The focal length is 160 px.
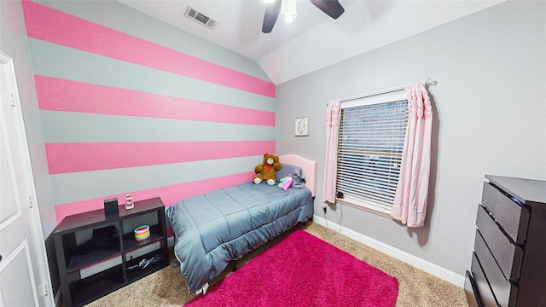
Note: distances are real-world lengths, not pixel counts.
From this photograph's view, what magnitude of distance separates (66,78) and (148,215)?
1540 mm

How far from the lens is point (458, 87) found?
4.92 ft

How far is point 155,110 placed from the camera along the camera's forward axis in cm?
198

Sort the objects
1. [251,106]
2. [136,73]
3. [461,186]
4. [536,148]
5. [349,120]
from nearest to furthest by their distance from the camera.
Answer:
[536,148]
[461,186]
[136,73]
[349,120]
[251,106]

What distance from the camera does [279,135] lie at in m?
3.26

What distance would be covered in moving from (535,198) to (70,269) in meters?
3.10

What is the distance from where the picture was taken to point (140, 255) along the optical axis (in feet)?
6.15

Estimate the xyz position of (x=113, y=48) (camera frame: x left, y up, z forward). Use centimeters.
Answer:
(165, 110, 171)

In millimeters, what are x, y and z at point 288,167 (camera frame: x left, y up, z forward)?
(-281, -250, 2926)

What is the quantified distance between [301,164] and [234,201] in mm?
1311

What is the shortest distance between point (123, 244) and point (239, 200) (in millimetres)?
1162

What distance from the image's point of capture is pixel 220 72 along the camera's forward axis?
2.51m

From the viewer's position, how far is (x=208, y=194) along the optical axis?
7.57 feet

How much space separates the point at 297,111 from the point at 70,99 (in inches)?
106

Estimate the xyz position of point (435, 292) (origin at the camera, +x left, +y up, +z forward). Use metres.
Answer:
(-1.49, -1.28, 1.50)

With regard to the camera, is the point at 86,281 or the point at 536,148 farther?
the point at 86,281

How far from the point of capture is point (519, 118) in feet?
4.17

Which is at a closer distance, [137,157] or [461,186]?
[461,186]

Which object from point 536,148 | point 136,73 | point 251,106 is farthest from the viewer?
point 251,106

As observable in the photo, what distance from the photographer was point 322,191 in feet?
8.63

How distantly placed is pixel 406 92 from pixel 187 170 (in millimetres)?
2782

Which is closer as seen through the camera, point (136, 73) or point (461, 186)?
point (461, 186)

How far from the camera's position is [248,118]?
2.91m
